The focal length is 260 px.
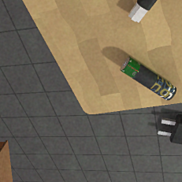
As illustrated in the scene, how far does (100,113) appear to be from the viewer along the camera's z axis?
349mm

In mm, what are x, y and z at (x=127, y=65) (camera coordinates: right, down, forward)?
(38, -27, 267)

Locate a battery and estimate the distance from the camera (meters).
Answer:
(148, 79), 0.274 meters

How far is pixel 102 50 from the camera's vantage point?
0.923 ft

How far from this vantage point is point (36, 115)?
0.381m

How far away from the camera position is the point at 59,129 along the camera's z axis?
39.3 cm

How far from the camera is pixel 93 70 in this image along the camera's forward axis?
303 mm

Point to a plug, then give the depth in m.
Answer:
[145, 2], 0.225 m

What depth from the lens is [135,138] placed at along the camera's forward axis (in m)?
0.372

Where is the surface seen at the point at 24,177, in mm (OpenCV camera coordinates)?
(-129, 167, 517)

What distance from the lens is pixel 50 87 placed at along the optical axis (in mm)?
337

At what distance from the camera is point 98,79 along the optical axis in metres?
0.310
